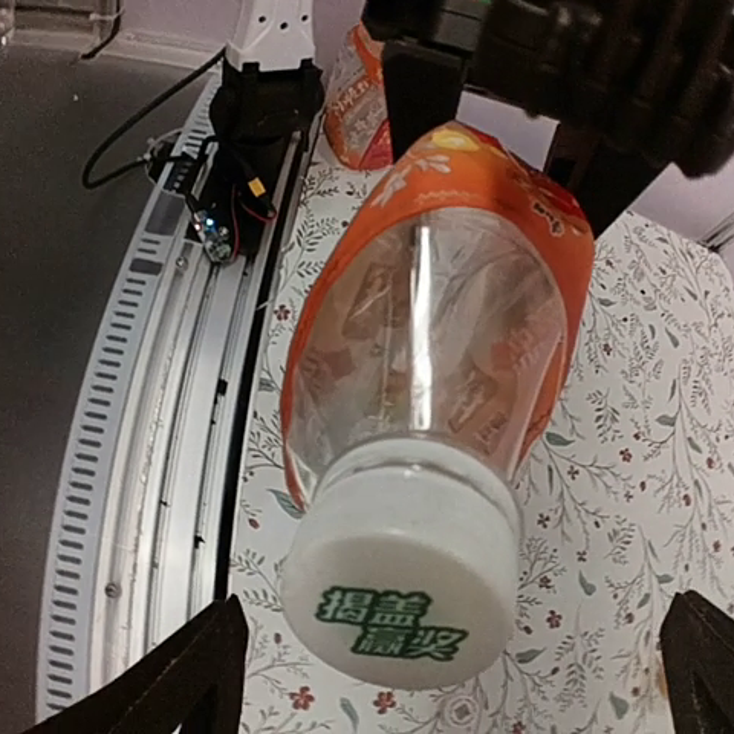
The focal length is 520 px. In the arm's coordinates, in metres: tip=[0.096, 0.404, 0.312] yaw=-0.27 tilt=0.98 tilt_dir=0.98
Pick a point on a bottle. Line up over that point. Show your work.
Bottle: pixel (433, 340)
Going straight down, the gripper lands at: (280, 611)
Offset right in the picture ≈ -0.017 m, ignoring height (the point only appears right of the landing spot because of the viewpoint)
Offset up in the picture ≈ 0.045 m
Picture right, in the arm's axes = (cos(yaw), sin(yaw)) = (cos(-0.27), sin(-0.27)) = (0.964, -0.267)
Picture up, in the arm's axes = (-sin(yaw), cos(yaw)) = (0.267, 0.964)
Move = offset right · picture right + offset up · picture up = -0.017 · (0.964, -0.267) + 0.045 · (0.267, 0.964) = (-0.004, 0.048) m
Target = tip + move = (0.096, 0.404) + (-0.004, 0.048) = (0.092, 0.452) m
Length of the move = √((-0.004)² + 0.048²) = 0.048 m
Lined up before moving (within 0.02 m)? 0.048 ≥ 0.02, so no
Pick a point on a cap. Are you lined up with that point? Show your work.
Cap: pixel (399, 587)
Going straight down, the gripper lands at: (280, 611)
Offset right in the picture ≈ -0.027 m, ignoring height (the point only appears right of the landing spot because of the viewpoint)
Offset up in the picture ≈ 0.007 m
Picture right, in the arm's axes = (cos(yaw), sin(yaw)) = (cos(-0.27), sin(-0.27)) = (0.964, -0.267)
Picture up, in the arm's axes = (-sin(yaw), cos(yaw)) = (0.267, 0.964)
Move = offset right · picture right + offset up · picture up = -0.027 · (0.964, -0.267) + 0.007 · (0.267, 0.964) = (-0.024, 0.014) m
Target = tip + move = (0.096, 0.404) + (-0.024, 0.014) = (0.072, 0.418) m
Length of the move = √((-0.024)² + 0.014²) = 0.028 m
Lined up (within 0.02 m)? 0.028 ≥ 0.02, so no
